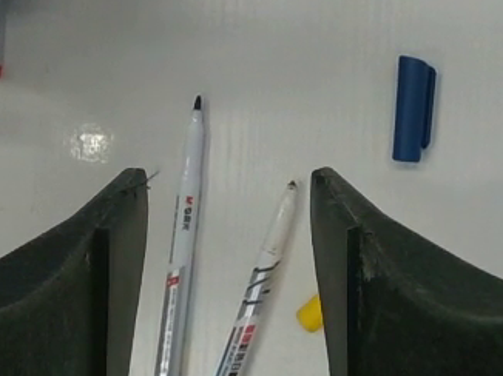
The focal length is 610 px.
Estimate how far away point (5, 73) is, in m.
0.32
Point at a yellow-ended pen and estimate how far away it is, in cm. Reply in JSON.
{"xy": [249, 332], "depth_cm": 25.5}
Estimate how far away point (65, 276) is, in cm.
8.3
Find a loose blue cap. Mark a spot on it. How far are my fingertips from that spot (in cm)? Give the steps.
Where the fingertips would meet: pixel (227, 181), depth ≈ 15.0 cm
Loose blue cap: pixel (415, 108), depth ≈ 23.7 cm
Ahead = object depth − fingertip depth = 23.7 − 15.0 = 8.7 cm
Right of the fingertips ≈ 7.3 cm
Down from the fingertips ≈ -1.9 cm
Straight-line distance = √(ahead² + right² + down²) = √(8.7² + 7.3² + (-1.9)²) = 11.5 cm
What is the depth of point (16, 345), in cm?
6.0
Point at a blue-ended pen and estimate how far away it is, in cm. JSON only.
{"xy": [184, 250], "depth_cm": 26.9}
